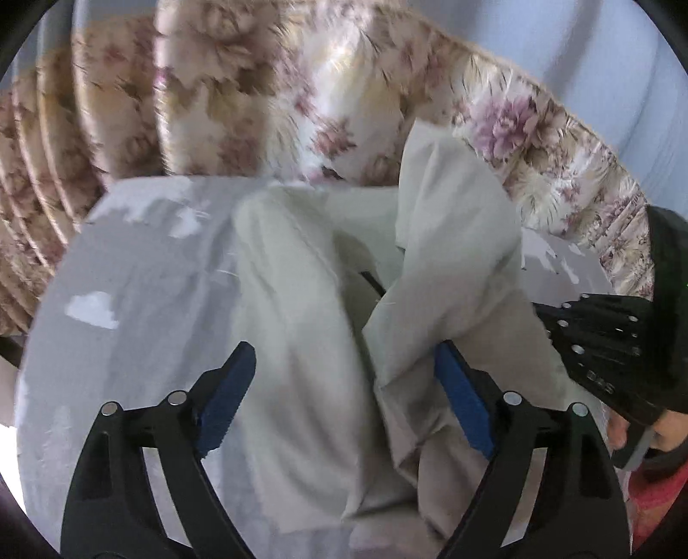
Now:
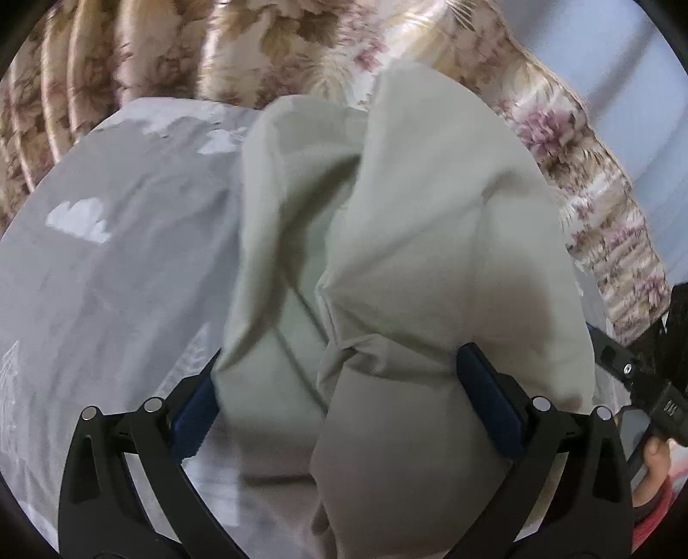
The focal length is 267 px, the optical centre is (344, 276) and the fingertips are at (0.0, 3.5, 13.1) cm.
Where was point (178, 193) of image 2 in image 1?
[160, 280]
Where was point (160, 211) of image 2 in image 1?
[149, 299]
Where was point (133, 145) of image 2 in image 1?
[121, 235]
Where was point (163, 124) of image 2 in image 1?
[141, 209]
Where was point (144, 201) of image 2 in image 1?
[137, 290]
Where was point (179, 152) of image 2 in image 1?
[156, 238]
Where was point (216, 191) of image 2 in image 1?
[189, 275]
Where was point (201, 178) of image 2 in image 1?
[176, 263]
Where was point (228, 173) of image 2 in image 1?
[198, 255]
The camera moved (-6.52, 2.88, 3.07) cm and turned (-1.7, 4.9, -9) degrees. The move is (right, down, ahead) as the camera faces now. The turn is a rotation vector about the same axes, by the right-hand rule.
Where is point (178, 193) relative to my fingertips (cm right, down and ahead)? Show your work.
In image 1: (160, 280)
Lens distortion: too large to triangulate
Depth ≈ 15.3 cm
Right of the camera ≈ -11.6 cm
Down from the camera ≈ -5.8 cm
Offset = (right, down, depth) − fingertips = (-11.6, -5.8, 15.3) − (0.0, 3.5, 13.1) = (-11.6, -9.3, 2.2) cm
If I closed now, would that point be between the fingertips? no
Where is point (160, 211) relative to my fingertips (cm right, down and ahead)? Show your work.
In image 1: (149, 299)
Lens distortion: too large to triangulate
Depth ≈ 14.0 cm
Right of the camera ≈ -12.1 cm
Down from the camera ≈ -4.3 cm
Offset = (right, down, depth) − fingertips = (-12.1, -4.3, 14.0) − (0.0, 3.5, 13.1) = (-12.1, -7.8, 0.9) cm
If I closed now, would that point be between the fingertips? no
